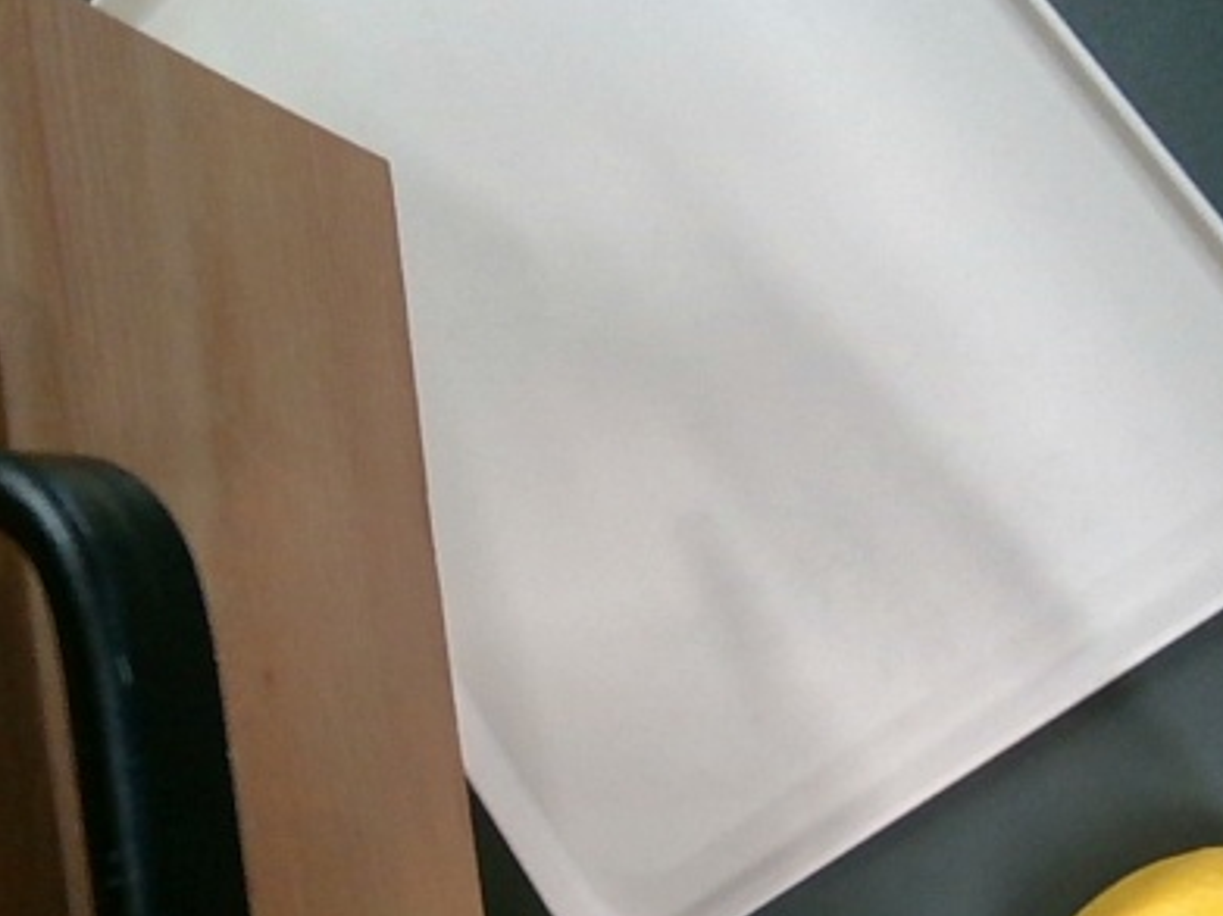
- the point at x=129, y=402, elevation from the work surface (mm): 209
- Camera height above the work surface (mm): 336
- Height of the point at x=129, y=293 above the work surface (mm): 205
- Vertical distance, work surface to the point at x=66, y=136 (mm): 212
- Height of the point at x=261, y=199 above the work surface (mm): 171
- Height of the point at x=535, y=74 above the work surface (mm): 0
